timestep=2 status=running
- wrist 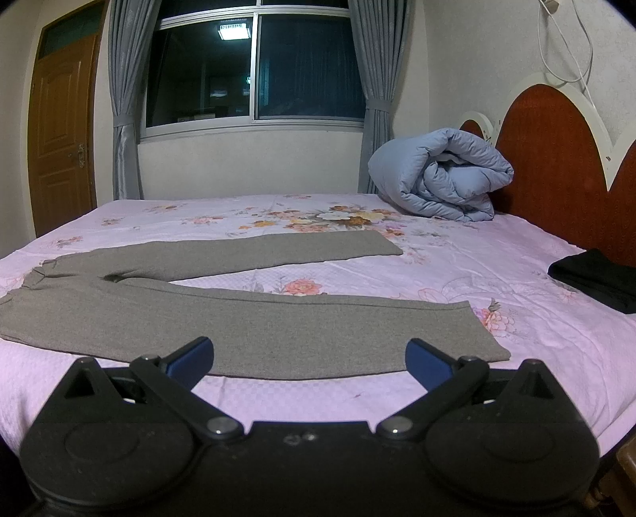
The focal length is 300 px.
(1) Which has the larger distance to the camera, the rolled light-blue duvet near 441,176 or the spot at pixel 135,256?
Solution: The rolled light-blue duvet near 441,176
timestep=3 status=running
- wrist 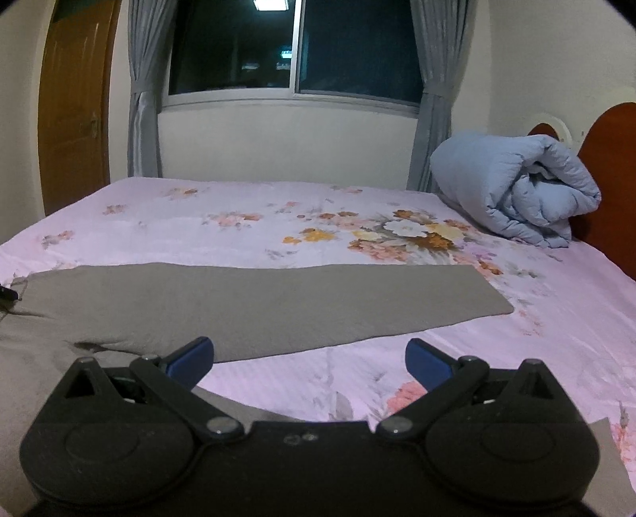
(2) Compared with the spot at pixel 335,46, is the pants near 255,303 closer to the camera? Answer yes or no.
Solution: Yes
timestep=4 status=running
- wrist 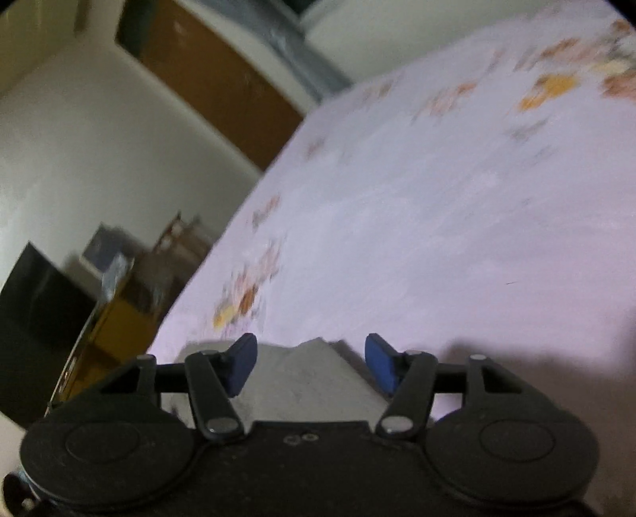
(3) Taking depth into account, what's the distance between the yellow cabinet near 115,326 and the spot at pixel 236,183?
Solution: 155.5 centimeters
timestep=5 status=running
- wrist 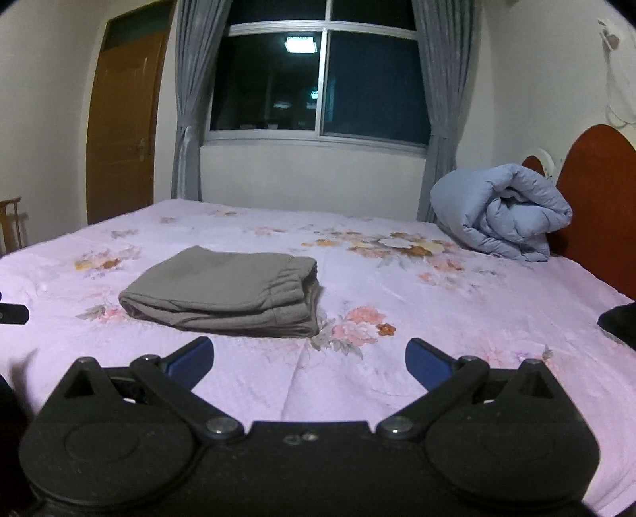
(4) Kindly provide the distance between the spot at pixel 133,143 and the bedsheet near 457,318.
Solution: 242.0 centimeters
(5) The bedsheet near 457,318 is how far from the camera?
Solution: 46.6 centimeters
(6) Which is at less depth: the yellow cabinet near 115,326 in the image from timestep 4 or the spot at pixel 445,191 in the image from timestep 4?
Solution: The spot at pixel 445,191 in the image from timestep 4
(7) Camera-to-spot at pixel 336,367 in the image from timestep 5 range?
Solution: 33.8 centimeters
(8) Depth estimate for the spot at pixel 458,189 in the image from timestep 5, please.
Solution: 99.4 centimeters
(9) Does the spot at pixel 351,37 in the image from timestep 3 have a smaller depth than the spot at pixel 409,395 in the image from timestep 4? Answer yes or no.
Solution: No
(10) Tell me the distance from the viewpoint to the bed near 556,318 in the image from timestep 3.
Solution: 38.6 centimeters
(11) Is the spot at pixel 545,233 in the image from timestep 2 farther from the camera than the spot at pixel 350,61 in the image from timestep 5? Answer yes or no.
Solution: No
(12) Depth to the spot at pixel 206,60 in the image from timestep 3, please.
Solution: 137.9 centimeters
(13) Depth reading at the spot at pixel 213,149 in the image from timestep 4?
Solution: 227.8 centimeters
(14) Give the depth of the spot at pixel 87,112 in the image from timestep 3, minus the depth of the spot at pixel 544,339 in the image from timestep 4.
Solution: 118.0 centimeters
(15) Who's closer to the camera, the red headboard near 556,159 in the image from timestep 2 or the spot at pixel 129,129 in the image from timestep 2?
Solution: The red headboard near 556,159 in the image from timestep 2
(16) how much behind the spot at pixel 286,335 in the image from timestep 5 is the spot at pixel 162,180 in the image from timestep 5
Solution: 153.5 centimeters
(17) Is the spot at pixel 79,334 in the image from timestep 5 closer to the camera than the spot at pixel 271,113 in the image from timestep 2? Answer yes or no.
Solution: Yes
